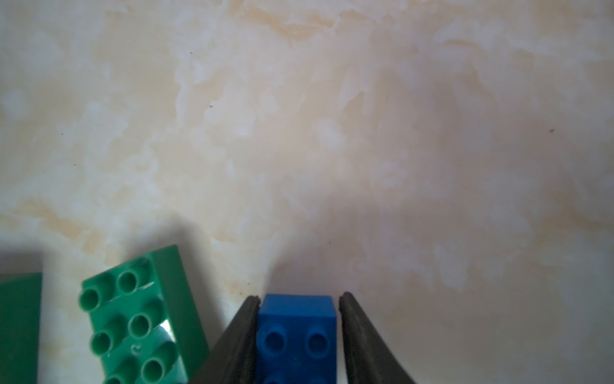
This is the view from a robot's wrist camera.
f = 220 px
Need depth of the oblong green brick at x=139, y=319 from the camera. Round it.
9 cm.
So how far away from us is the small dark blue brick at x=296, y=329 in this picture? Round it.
8 cm.
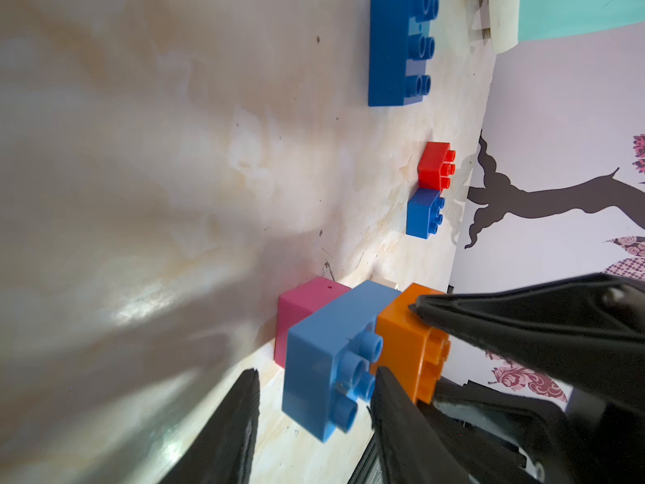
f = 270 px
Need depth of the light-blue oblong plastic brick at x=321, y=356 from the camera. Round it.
9 cm.
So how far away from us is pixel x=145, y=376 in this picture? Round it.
7 cm.
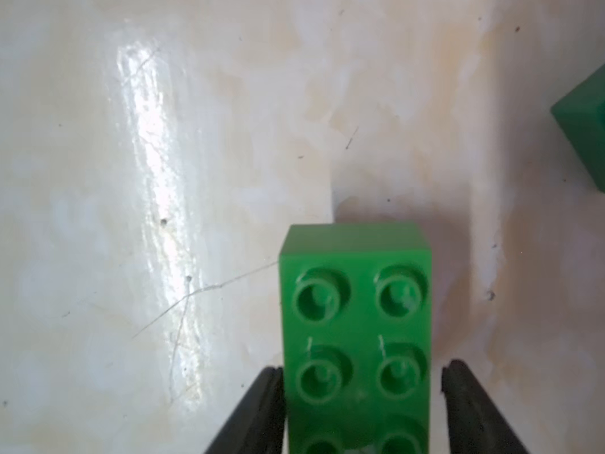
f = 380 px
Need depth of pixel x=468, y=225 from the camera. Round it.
11 cm.
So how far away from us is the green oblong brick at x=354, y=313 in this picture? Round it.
8 cm.
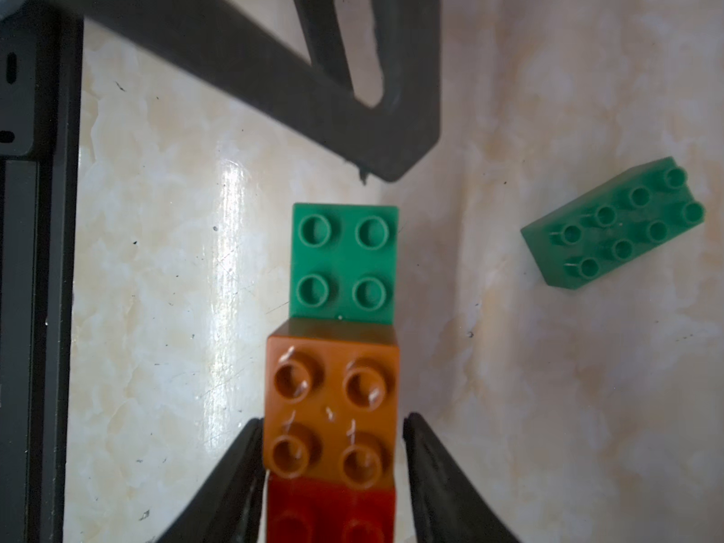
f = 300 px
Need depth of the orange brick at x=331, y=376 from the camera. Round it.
7 cm.
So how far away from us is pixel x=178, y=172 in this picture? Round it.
16 cm.
